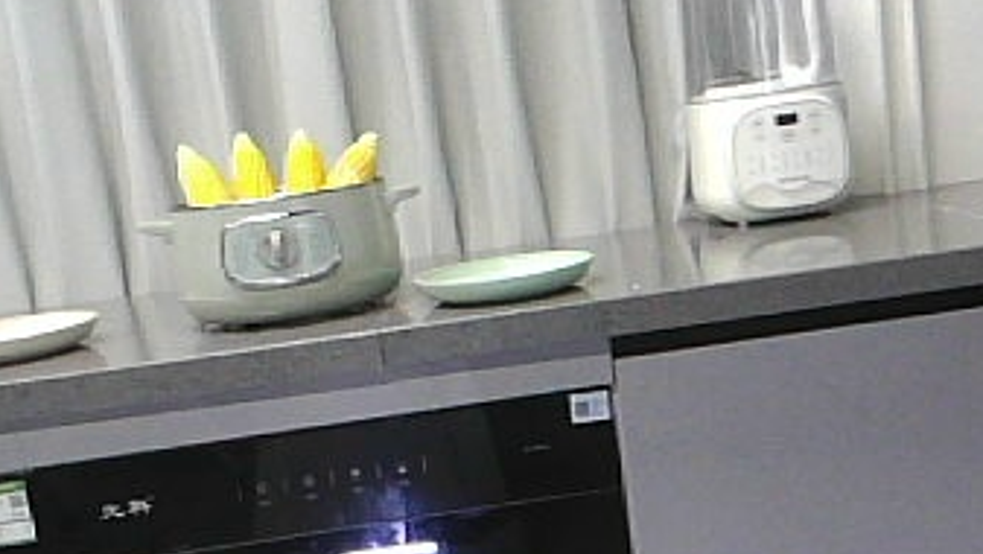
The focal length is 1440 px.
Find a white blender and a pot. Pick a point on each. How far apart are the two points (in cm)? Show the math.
White blender: at (768, 141), depth ≈ 183.2 cm
Pot: at (310, 252), depth ≈ 149.6 cm
Offset across the image ≈ 54.8 cm
Depth offset = 183.2 - 149.6 = 33.6 cm
Straight-line distance = sqrt(offset across the image^2 + depth offset^2) = sqrt(54.8^2 + 33.6^2) = 64.3 cm
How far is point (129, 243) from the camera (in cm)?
203.9
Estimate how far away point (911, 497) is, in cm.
151.3
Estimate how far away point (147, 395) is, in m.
1.425
